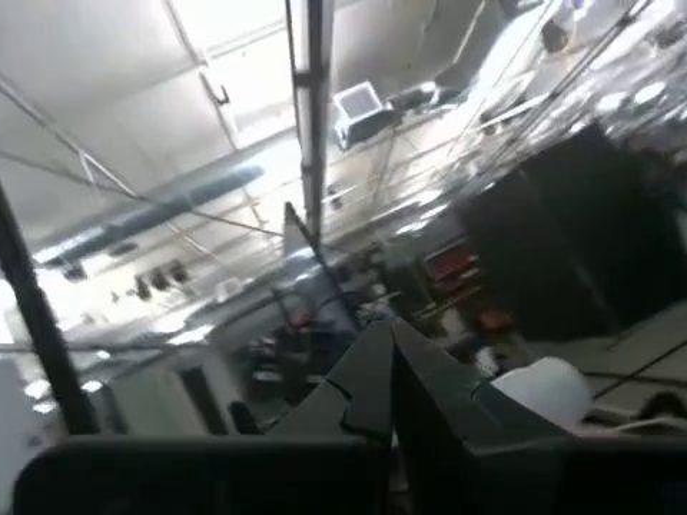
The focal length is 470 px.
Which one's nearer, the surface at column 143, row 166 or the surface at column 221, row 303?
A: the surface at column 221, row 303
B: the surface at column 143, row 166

B

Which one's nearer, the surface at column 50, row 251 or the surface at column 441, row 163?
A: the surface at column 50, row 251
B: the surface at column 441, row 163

A

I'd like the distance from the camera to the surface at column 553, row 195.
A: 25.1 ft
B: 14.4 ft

B

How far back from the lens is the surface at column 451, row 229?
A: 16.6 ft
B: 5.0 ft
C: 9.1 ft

A

